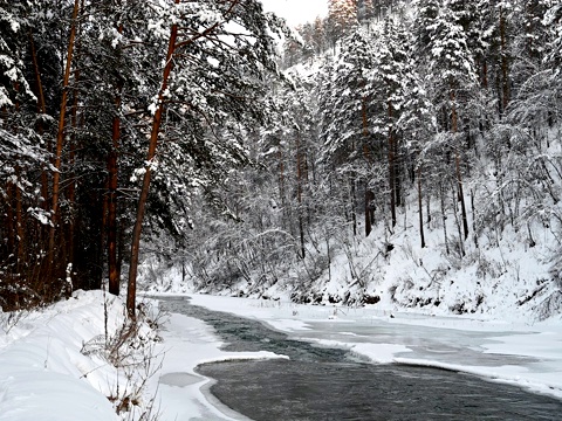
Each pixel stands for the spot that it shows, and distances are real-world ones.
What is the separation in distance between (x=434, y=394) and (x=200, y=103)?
818cm

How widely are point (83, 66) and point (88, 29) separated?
0.99 metres

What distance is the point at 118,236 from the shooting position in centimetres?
1951

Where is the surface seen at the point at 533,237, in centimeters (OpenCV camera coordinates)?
(1154, 126, 2183)

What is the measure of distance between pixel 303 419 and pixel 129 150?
1146 cm

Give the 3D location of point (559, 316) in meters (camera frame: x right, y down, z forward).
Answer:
(9.60, 3.66, 16.44)

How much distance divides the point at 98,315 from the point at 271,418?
216 inches

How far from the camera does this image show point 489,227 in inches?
969

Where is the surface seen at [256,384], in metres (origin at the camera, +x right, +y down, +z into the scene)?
(-0.44, 3.22, 9.05)

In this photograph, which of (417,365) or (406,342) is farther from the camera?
(406,342)

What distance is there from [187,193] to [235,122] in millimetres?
2748

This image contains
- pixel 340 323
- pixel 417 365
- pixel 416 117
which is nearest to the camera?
pixel 417 365

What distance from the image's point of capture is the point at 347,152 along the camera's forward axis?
1395 inches

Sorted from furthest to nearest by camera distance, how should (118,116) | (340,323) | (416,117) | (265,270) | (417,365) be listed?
(265,270), (416,117), (340,323), (118,116), (417,365)

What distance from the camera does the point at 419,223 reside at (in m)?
29.6

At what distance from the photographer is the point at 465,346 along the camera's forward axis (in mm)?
12779

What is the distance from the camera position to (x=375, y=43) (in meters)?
34.0

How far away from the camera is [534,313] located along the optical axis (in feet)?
57.3

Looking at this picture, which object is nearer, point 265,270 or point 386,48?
point 386,48

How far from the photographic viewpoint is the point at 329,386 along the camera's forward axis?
28.8 feet

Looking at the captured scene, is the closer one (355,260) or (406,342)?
(406,342)

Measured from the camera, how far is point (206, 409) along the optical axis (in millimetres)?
7047

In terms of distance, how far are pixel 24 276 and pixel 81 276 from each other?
895cm
